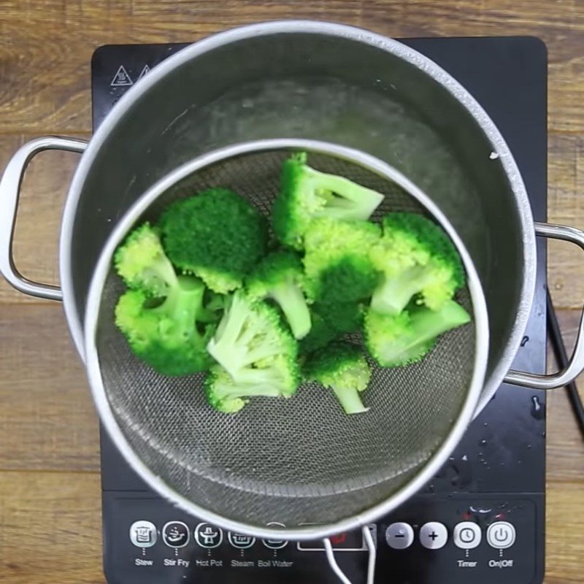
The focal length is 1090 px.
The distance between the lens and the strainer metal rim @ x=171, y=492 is 547 millimeters.
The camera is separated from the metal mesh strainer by 617 millimeters.
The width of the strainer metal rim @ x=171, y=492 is 197 millimeters.
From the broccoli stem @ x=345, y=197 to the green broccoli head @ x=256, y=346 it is 89 millimeters.
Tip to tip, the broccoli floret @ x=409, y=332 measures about 54 millimeters.
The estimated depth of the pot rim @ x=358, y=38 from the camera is 566 millimeters.
